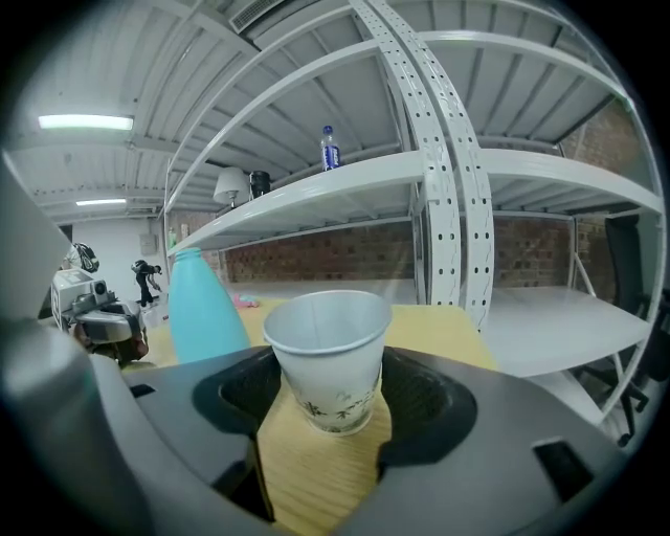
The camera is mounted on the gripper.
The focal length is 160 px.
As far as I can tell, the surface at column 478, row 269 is 217mm from the camera.
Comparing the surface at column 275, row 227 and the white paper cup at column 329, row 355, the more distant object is the surface at column 275, row 227.
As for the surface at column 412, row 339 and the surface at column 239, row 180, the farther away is the surface at column 239, row 180.
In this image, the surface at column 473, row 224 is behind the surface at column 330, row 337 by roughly 103mm.
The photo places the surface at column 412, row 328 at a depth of 211mm.
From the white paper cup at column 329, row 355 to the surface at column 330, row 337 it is 51mm.
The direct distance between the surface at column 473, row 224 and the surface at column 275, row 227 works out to 774mm.
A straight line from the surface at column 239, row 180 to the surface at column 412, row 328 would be 1008mm long.
